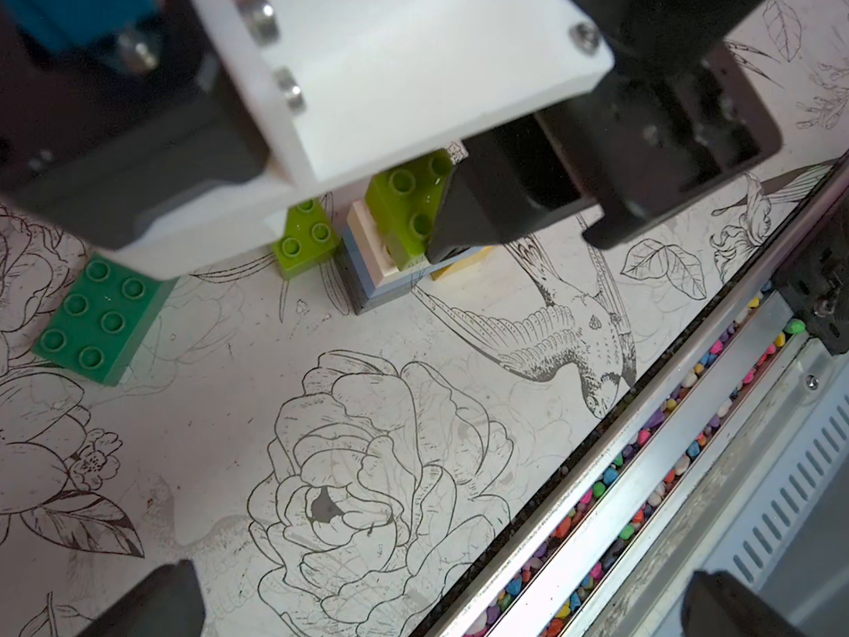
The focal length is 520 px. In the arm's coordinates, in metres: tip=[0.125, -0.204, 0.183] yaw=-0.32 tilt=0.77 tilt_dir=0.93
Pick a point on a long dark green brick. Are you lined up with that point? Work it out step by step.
Long dark green brick: pixel (94, 322)
Where the gripper would land if it went straight down: (343, 504)
Error right in the image ≈ -0.112 m
Error up in the image ≈ 0.075 m
Image right, in the arm's axes = (cos(yaw), sin(yaw)) = (cos(-0.32), sin(-0.32)) = (0.949, -0.315)
Image up, in the arm's axes = (-sin(yaw), cos(yaw)) = (0.315, 0.949)
Move = error right * image right + error up * image up = -0.112 * (0.949, -0.315) + 0.075 * (0.315, 0.949) = (-0.083, 0.106) m
Goal = tip + move = (0.125, -0.204) + (-0.083, 0.106) = (0.042, -0.098) m
Distance to move = sqrt((-0.083)^2 + 0.106^2) = 0.135 m
Lined up (within 0.02 m)? 0.135 >= 0.02, so no
